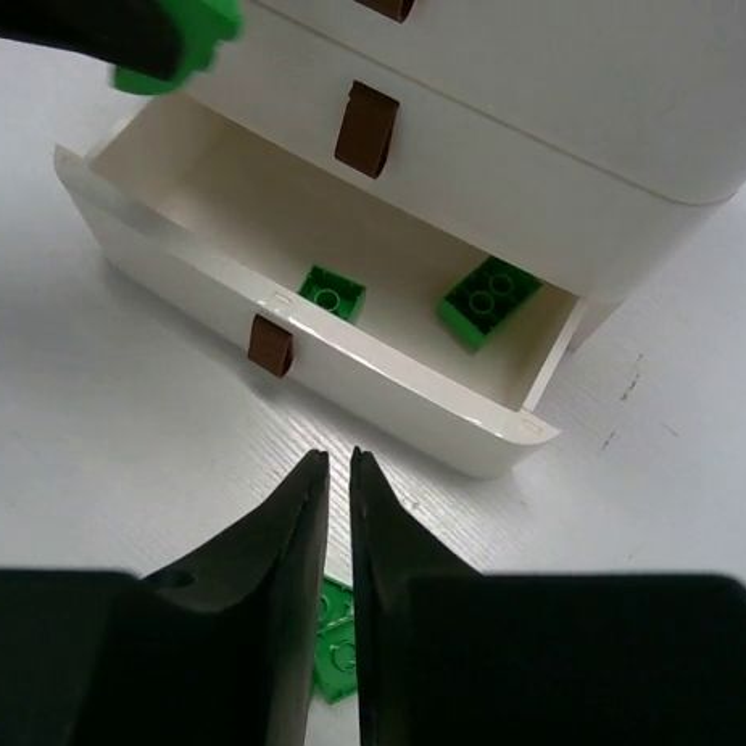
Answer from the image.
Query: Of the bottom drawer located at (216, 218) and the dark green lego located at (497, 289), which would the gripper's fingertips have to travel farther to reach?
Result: bottom drawer
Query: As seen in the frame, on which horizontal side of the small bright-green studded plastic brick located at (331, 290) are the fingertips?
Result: right
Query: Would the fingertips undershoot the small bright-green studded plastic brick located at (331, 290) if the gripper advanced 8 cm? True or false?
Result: true
